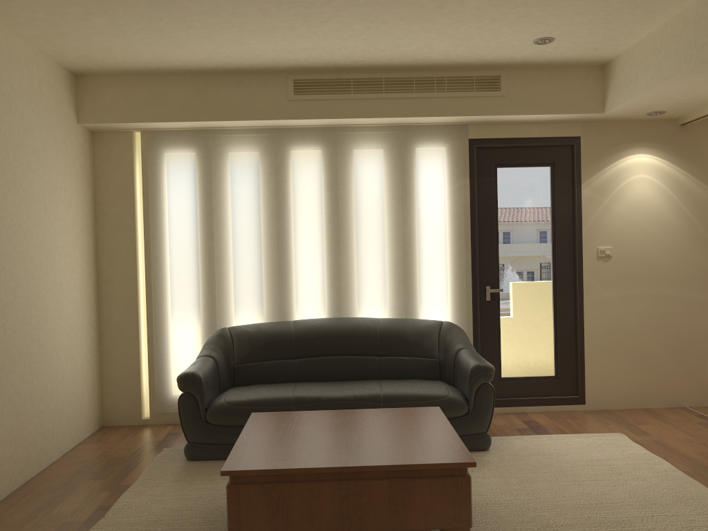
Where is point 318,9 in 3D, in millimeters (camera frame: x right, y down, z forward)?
(-222, -1600, 3829)

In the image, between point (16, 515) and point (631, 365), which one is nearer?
point (16, 515)

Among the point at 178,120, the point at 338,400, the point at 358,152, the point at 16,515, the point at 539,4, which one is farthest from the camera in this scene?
the point at 358,152

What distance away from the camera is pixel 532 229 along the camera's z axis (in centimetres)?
555

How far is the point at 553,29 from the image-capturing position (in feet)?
14.1

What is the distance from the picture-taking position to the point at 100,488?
395 cm

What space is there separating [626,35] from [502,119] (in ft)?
3.86

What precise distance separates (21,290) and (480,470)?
330 centimetres

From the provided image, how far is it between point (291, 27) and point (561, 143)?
2706 mm

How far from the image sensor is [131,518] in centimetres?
348

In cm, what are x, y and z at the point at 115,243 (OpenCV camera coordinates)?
(-210, -19, 540)

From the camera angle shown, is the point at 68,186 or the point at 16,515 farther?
the point at 68,186

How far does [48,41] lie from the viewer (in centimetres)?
427

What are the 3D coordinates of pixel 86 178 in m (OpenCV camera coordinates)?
(-2.28, -0.74, 5.22)

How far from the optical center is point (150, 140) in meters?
5.37

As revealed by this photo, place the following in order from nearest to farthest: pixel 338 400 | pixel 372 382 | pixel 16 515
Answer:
pixel 16 515
pixel 338 400
pixel 372 382

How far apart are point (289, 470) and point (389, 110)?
10.7ft

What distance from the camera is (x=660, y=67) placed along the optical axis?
428 centimetres

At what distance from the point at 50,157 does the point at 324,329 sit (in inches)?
97.4

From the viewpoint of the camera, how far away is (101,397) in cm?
542

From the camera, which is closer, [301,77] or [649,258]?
[301,77]

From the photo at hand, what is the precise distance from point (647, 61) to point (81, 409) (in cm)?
513

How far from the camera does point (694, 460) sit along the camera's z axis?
13.7 ft
